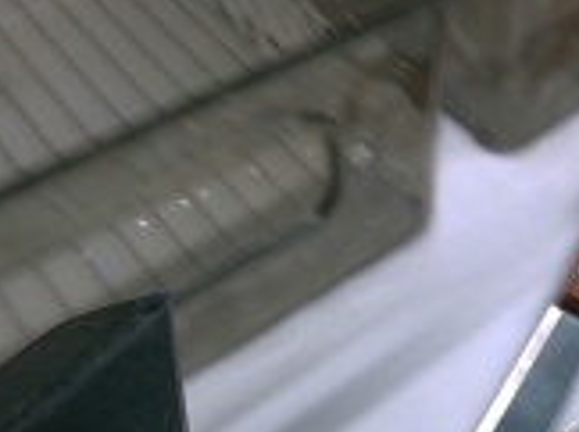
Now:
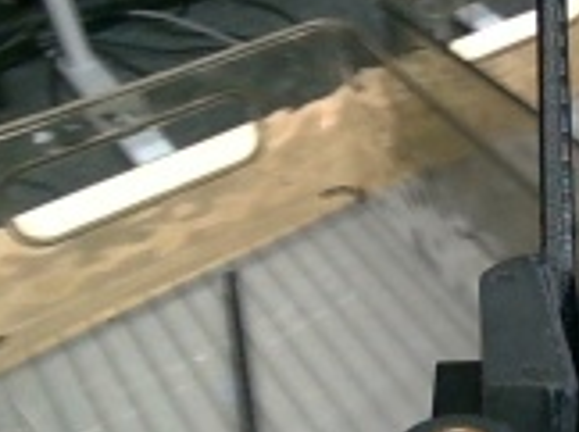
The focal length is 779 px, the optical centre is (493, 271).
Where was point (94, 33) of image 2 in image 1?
out of view
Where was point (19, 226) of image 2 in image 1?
out of view
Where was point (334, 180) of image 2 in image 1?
out of view
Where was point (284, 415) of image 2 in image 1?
out of view
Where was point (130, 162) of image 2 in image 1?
out of view
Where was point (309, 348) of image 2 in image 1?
out of view
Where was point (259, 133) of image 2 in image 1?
out of view
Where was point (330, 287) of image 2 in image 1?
out of view
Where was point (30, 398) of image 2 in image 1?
out of view
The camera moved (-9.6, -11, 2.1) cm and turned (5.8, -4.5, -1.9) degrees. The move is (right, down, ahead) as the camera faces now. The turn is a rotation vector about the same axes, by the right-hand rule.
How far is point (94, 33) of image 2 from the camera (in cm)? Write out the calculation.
Same point in image 1: out of view, so can't triangulate
Depth ≈ 165.7 cm
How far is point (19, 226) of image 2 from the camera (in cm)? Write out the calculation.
Same point in image 1: out of view, so can't triangulate
Depth ≈ 24.3 cm
